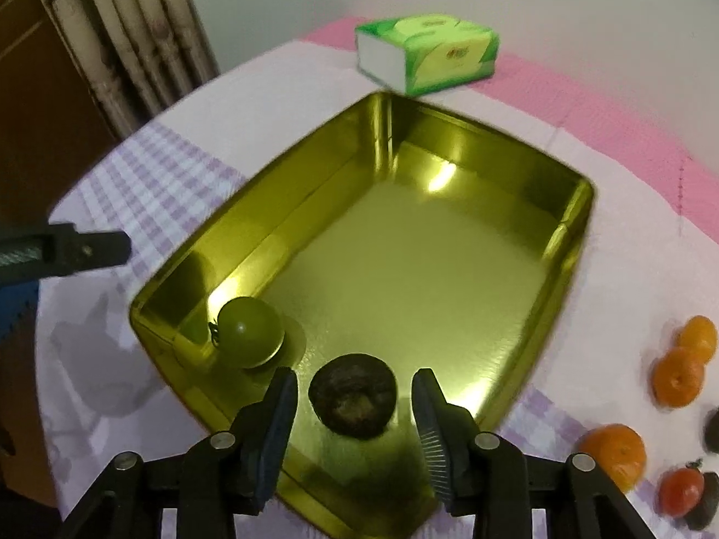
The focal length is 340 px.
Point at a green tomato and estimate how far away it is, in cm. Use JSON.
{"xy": [248, 332], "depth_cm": 15.8}
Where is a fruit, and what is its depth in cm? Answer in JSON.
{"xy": [617, 448], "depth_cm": 10.9}
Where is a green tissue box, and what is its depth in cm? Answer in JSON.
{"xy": [416, 55], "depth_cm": 25.2}
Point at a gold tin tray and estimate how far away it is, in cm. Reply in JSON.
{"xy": [410, 236], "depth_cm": 21.0}
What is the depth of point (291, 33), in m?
0.59
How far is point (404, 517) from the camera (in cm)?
13.4
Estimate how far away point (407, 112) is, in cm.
22.4
